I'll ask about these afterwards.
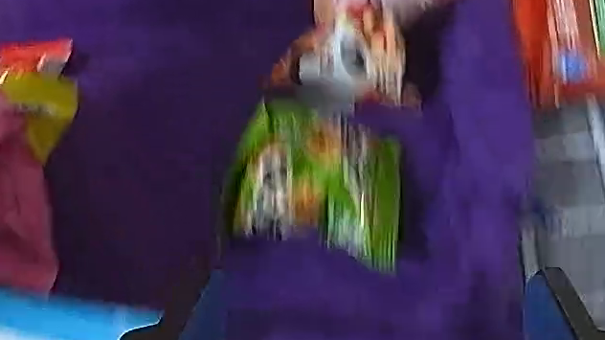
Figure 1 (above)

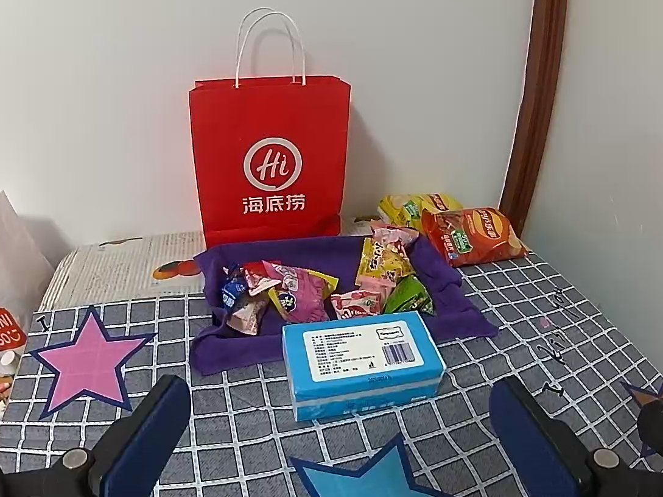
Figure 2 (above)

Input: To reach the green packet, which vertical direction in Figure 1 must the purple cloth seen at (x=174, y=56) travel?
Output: down
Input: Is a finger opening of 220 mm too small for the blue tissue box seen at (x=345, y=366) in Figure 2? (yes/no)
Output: no
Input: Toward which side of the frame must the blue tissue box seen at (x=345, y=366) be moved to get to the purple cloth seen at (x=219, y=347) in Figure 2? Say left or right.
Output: left
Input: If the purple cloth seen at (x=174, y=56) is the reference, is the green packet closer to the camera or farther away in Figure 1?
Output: closer
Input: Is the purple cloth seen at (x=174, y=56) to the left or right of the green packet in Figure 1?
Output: left
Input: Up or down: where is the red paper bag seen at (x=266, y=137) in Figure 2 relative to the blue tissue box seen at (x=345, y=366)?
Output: up
